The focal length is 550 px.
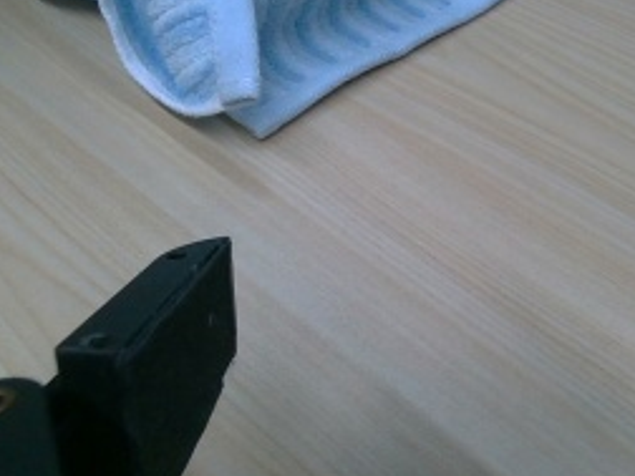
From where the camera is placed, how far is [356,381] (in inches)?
5.57

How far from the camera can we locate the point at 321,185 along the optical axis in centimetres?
18.0

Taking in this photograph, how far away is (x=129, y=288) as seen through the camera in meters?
0.08

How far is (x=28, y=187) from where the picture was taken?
0.577 feet

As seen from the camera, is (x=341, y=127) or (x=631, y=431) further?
(x=341, y=127)

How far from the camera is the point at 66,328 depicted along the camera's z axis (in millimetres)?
149

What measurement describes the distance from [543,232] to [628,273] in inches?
1.15

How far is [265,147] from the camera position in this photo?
0.620 ft

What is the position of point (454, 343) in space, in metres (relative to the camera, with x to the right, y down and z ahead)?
(0.038, 0.029, 0.148)

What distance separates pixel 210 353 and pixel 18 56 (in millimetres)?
172

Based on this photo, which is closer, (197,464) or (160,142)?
(197,464)

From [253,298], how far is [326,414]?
0.04m

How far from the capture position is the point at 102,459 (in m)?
0.07

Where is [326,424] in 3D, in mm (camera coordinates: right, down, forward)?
(3, 45, 135)

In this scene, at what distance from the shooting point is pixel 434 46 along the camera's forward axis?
0.23 m

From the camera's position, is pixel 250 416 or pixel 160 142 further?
pixel 160 142

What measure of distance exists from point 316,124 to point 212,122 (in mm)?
36

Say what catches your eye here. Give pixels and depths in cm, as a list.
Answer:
- plain tabletop [422,303]: 15.5 cm
- towel [331,11]: 22.2 cm
